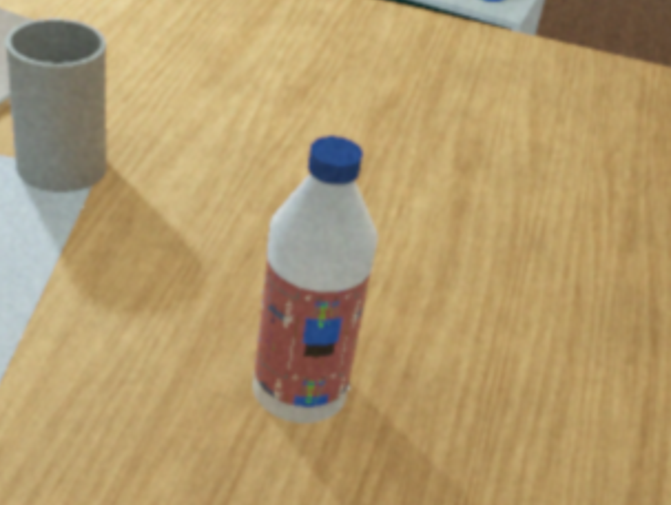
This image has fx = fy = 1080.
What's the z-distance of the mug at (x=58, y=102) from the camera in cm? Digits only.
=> 80.5
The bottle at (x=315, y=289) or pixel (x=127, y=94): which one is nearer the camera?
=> bottle at (x=315, y=289)
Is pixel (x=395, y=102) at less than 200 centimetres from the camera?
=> Yes.
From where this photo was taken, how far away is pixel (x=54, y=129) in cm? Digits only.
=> 81.8
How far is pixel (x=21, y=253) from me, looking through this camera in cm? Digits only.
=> 79.2
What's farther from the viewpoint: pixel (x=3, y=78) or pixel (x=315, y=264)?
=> pixel (x=3, y=78)
